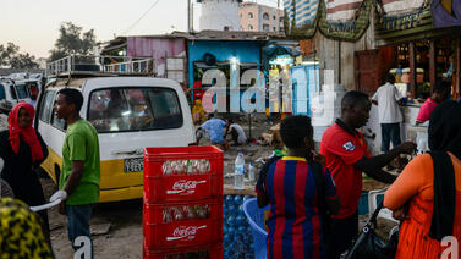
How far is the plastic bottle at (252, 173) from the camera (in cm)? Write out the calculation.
Edges: (252, 163), (251, 182)
Physical size ≈ 26.7 cm
Size in pixels = √((252 - 251)² + (182 - 163)²) = 19 px
Focal length ≈ 360 px
Distance = focal length × physical size / size in pixels = 360 × 26.7 / 19 = 505.9 cm
